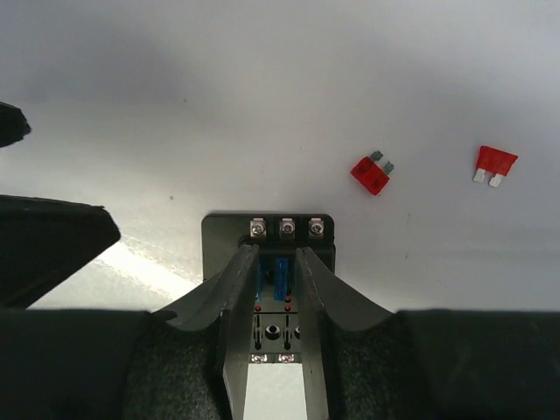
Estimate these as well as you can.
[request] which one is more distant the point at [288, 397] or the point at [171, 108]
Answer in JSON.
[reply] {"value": "point at [288, 397]"}
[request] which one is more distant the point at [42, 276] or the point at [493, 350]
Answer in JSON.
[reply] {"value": "point at [42, 276]"}
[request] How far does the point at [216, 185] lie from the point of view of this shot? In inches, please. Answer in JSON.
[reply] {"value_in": 7.3}
